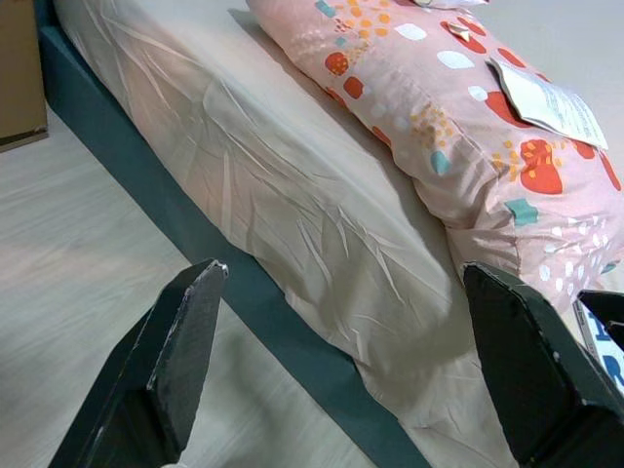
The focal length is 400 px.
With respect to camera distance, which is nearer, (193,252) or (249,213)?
(249,213)

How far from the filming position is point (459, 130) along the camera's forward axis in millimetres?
458

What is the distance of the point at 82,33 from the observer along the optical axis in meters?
0.683

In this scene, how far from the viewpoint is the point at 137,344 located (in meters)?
0.072

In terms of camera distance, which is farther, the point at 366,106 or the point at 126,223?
the point at 126,223

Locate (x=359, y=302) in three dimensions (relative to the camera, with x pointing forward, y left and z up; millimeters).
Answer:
(552, -60, -102)

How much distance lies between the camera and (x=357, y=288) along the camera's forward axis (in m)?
0.545

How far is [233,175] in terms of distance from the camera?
0.593m

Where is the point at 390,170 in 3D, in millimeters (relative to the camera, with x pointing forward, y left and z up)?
(541, -101, 81)

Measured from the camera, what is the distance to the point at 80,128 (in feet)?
2.712

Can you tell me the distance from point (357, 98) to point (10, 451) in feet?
2.297

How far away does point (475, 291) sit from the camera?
0.103 meters

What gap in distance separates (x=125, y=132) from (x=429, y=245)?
0.577 metres

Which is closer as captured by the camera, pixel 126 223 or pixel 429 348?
pixel 429 348

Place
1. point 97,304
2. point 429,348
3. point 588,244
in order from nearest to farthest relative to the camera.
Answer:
point 588,244
point 429,348
point 97,304

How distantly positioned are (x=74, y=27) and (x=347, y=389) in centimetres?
79.4

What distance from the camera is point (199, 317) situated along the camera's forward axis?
9.0 cm

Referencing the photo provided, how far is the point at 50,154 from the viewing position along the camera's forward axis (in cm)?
83.1

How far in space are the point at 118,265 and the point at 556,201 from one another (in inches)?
29.28

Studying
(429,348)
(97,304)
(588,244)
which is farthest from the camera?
(97,304)

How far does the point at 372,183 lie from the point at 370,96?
0.372 ft

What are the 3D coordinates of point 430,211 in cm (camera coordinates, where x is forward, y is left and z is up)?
(48.8, -14.1, 2.3)

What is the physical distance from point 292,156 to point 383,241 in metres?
0.166
